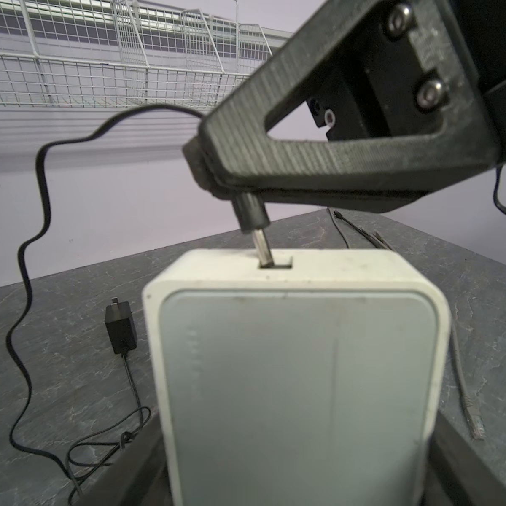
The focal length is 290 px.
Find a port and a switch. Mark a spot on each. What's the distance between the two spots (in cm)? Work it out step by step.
Port: at (277, 262), depth ~ 7.3 cm
Switch: at (297, 372), depth ~ 6.7 cm
Gap across the image ~ 2.4 cm
Depth gap = 7.3 - 6.7 = 0.6 cm
Distance = sqrt(gap across the image**2 + depth gap**2) = sqrt(2.4**2 + 0.6**2) = 2.5 cm
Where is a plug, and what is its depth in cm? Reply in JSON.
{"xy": [250, 214], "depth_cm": 7.4}
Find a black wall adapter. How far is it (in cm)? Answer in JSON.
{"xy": [119, 326], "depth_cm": 35.0}
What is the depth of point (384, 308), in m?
0.064
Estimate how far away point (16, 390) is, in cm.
31.4
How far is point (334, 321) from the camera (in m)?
0.064
